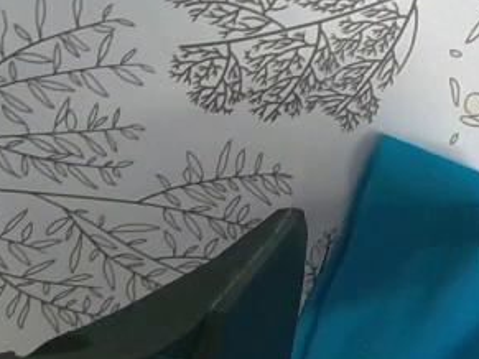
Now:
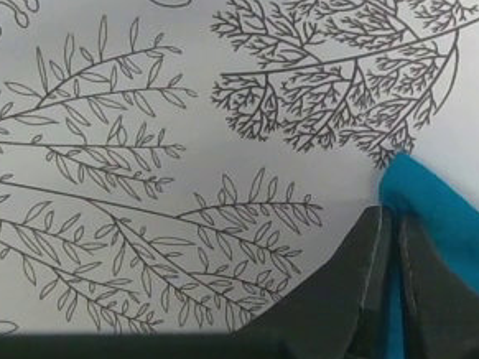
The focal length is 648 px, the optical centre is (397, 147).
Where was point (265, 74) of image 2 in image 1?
[227, 44]
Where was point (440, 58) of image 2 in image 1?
[400, 18]
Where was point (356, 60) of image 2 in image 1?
[319, 24]
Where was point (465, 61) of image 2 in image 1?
[423, 21]
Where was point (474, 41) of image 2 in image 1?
[432, 1]
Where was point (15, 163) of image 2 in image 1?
out of view
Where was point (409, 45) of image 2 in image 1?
[370, 7]
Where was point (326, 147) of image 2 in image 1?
[293, 114]
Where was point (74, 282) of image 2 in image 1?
[25, 285]
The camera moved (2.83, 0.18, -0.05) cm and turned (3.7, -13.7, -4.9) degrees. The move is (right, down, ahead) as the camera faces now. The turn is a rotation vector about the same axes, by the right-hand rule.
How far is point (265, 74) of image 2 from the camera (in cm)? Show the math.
In image 1: (227, 44)
Lens distortion: small
Corrected for the turn = (227, 44) rotated by (-3.7, 13.7, 4.9) degrees = (393, 82)
Disparity in x = 393 − 265 = 128 px
Pixels from centre = 393 − 397 = -4 px
Depth = (focal length × move right − pixels from centre × move ahead) / disparity = (648 × 2.83 − (-4) × (-0.05)) / 128 = (1833.84 − 0.2) / 128 = 1833.64 / 128 = 14.3 cm
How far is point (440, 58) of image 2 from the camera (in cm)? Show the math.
In image 1: (400, 18)
Lens distortion: small
Corrected for the turn = (400, 18) rotated by (-3.7, 13.7, 4.9) degrees = (567, 65)
Disparity in x = 567 − 440 = 127 px
Pixels from centre = 567 − 397 = 170 px
Depth = (focal length × move right − pixels from centre × move ahead) / disparity = (648 × 2.83 − 170 × (-0.05)) / 127 = (1833.84 − (-8.5)) / 127 = 1842.34 / 127 = 14.5 cm
